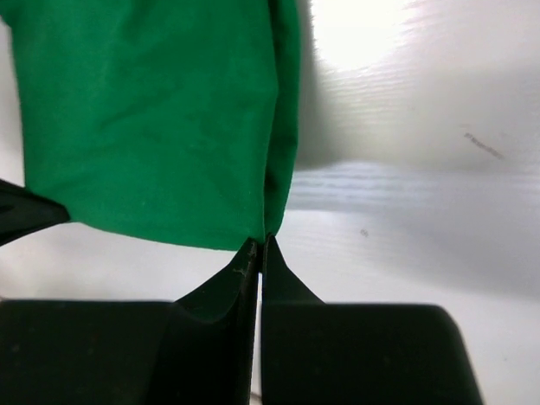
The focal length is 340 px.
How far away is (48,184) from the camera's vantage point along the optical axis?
0.252 m

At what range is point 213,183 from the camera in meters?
0.192

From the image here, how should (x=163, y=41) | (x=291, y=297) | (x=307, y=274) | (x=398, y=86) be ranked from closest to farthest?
(x=291, y=297)
(x=398, y=86)
(x=163, y=41)
(x=307, y=274)

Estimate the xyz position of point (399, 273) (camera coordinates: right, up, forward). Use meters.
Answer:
(0.072, -0.040, 0.188)

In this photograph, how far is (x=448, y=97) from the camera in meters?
0.137

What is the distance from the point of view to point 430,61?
13.4cm

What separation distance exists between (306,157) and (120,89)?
4.52 inches

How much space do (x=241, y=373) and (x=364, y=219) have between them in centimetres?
13.1

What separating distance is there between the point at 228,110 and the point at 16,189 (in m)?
0.183

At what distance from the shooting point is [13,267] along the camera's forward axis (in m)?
0.464

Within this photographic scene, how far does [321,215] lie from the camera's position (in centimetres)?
19.3

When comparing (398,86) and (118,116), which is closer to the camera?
(398,86)

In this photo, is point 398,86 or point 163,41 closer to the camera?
point 398,86

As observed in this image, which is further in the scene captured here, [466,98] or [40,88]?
[40,88]

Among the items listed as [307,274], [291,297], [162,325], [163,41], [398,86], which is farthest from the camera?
[307,274]

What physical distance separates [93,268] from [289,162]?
0.279m

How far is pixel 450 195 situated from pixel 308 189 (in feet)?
0.233

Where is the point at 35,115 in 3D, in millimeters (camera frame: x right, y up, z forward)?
(-169, 63, 244)

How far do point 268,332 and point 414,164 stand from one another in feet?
0.474

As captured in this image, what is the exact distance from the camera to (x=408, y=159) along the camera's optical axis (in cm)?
15.7

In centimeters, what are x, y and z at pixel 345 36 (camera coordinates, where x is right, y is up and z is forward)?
(3.3, 7.2, 14.5)

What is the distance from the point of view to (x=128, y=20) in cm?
17.6

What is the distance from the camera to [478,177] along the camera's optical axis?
0.146 metres
